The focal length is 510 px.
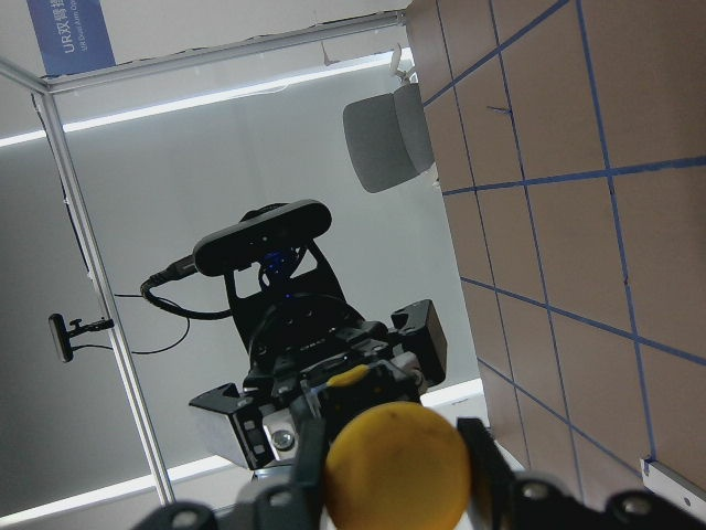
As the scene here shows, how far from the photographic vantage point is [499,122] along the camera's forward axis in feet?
3.169

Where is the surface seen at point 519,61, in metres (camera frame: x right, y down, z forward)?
(0.269, -0.334, 0.842)

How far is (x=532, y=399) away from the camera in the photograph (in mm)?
1152

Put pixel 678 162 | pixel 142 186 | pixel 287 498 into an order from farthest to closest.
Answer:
pixel 142 186, pixel 678 162, pixel 287 498

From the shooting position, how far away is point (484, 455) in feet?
0.438

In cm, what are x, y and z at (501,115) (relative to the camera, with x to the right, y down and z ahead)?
(27.0, -27.7, 94.9)

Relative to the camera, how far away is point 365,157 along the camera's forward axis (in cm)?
212.1

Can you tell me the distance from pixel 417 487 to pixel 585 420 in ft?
3.047

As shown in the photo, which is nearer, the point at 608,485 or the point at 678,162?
the point at 678,162

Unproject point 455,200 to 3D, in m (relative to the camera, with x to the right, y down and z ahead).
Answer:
(0.253, -0.164, 1.302)

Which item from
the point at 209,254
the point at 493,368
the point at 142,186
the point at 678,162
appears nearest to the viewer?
the point at 209,254

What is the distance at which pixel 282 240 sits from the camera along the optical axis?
30.7 cm

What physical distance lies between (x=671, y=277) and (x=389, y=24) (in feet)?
3.570

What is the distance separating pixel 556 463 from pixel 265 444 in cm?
106.8

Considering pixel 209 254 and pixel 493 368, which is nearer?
pixel 209 254

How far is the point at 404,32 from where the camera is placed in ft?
4.929

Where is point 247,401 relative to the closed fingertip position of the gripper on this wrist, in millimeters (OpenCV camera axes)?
(-59, 2, 64)

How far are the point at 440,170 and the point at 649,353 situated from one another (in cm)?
77.5

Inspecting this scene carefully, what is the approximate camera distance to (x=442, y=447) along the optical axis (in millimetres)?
134

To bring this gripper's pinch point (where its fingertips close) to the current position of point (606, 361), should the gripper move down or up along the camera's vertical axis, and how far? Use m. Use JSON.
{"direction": "down", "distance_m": 0.096}

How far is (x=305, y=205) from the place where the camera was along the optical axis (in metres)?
0.311

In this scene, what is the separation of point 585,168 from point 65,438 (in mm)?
2550

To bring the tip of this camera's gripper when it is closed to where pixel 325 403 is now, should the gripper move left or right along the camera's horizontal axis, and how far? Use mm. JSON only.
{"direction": "left", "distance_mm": 22}

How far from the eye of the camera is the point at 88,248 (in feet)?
4.146

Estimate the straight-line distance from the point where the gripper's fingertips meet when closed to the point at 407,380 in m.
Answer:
0.029

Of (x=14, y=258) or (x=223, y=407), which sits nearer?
(x=223, y=407)

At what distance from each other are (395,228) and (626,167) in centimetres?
171.8
